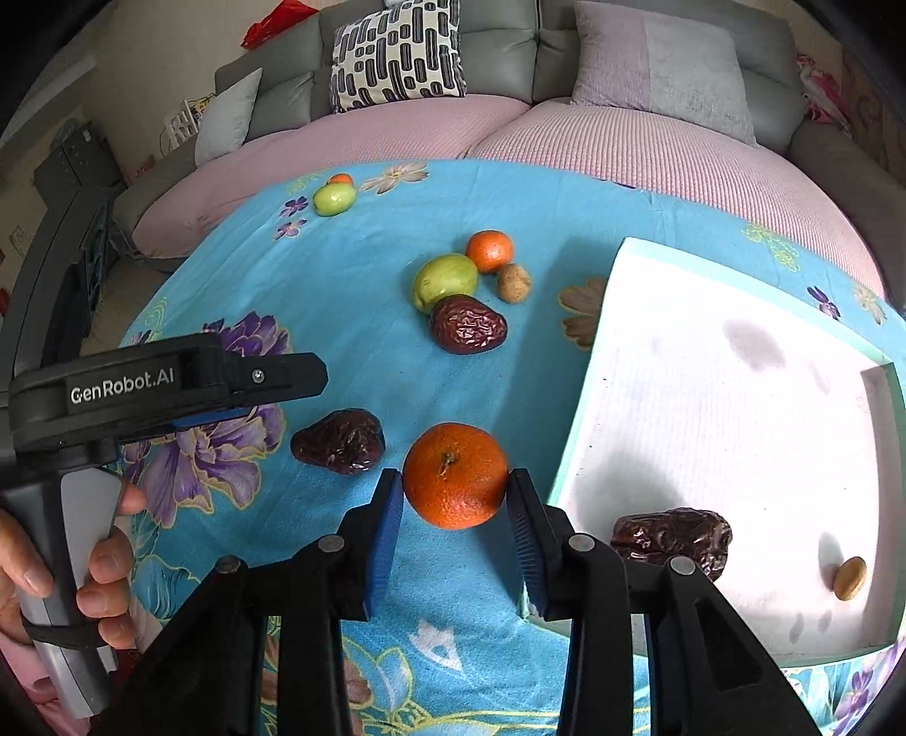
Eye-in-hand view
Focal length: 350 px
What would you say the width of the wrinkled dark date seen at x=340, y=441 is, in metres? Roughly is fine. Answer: I'd estimate 0.03 metres.
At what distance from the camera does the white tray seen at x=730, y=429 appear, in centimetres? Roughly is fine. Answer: About 15 centimetres.
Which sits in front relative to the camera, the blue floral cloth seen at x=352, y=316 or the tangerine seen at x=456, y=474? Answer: Going with the tangerine.
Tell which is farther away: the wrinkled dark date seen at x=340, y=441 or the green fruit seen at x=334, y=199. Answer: The green fruit is the more distant one.
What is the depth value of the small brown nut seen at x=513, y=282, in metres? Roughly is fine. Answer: That's 0.21 metres.
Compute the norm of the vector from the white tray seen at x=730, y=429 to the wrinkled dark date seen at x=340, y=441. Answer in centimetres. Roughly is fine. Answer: 21 centimetres or so.
